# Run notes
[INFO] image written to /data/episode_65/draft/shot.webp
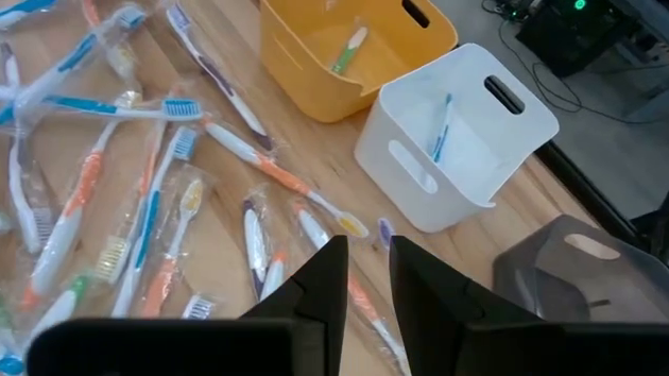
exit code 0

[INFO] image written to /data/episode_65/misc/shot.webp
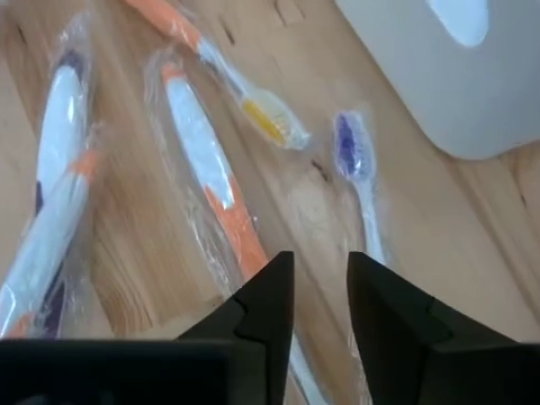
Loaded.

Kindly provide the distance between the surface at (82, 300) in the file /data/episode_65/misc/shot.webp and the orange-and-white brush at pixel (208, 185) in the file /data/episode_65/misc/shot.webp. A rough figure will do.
About 6 cm, straight-line.
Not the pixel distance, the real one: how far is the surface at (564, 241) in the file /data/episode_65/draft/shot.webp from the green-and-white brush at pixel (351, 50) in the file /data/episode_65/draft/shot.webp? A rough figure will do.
31 cm
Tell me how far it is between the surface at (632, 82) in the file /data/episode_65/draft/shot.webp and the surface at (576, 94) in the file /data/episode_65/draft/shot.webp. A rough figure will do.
Close to 81 cm.
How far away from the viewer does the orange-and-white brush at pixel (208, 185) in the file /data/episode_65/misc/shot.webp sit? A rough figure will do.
Somewhere near 15 cm.
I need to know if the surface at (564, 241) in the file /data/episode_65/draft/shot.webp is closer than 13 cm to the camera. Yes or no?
no
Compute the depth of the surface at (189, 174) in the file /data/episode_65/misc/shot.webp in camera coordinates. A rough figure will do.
About 15 cm from the camera.
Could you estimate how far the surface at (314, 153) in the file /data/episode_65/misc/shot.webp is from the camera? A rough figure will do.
The depth is 16 cm.
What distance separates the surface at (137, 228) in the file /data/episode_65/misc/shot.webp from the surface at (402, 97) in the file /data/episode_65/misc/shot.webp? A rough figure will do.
~13 cm
